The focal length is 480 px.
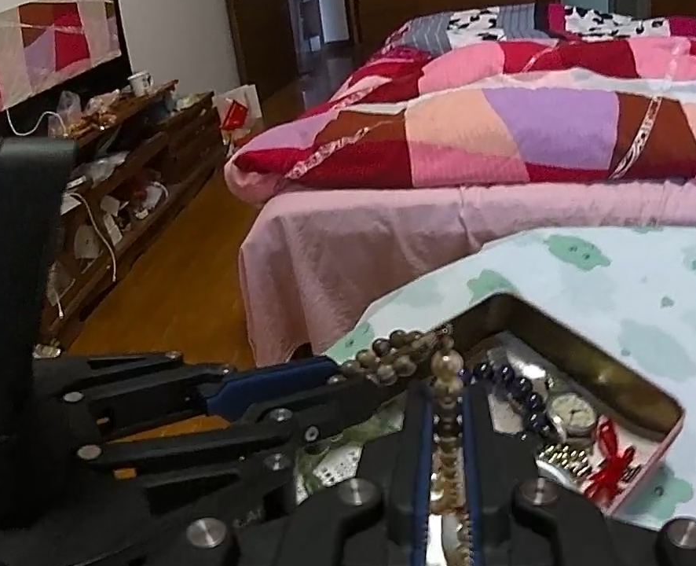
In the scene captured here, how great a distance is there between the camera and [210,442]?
126 millimetres

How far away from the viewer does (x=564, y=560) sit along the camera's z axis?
2.21 inches

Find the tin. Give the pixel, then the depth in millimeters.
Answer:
[622,381], 239 millimeters

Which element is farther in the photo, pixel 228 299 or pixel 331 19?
pixel 331 19

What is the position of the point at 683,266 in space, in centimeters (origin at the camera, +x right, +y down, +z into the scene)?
(28.4, -1.4, 33.9)

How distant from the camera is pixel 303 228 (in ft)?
2.89

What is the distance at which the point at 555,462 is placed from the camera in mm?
229

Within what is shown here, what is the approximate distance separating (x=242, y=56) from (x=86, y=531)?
11.453 feet

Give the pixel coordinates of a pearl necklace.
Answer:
(445, 369)

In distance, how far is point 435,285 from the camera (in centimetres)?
38.0

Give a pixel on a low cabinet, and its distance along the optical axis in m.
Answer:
(141, 164), 1.773 m

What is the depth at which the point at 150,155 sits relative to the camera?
71.99 inches

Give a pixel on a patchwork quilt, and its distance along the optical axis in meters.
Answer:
(575, 132), 0.752 meters

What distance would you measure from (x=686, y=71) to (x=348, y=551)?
4.089ft

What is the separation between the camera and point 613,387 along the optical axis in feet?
0.81

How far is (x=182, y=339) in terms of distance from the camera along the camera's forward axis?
1355 mm

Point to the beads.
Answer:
(400,342)

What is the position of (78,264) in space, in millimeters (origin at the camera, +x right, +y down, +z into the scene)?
(-959, -59, 1504)

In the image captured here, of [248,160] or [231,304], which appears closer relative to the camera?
[248,160]

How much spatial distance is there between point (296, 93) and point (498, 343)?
3625 millimetres

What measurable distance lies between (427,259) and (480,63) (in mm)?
501

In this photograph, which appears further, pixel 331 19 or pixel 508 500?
pixel 331 19

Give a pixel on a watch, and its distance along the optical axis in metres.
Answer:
(573, 409), 0.252 metres
